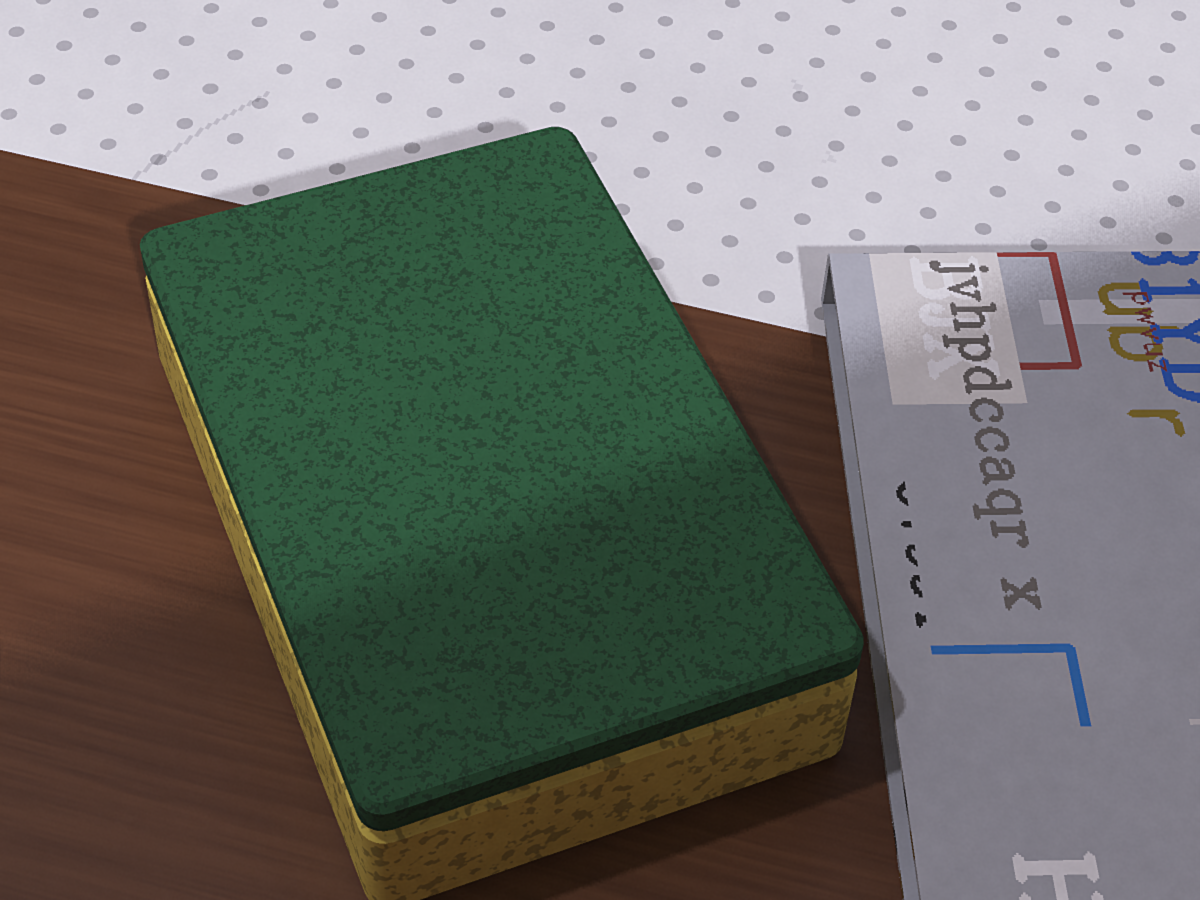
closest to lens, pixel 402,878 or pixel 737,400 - Pixel 402,878.
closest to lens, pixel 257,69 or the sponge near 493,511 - The sponge near 493,511.
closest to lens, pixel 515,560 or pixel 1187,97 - Pixel 515,560.
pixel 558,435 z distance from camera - 31 cm.
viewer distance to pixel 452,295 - 33 cm.
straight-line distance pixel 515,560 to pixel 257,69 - 13 cm.
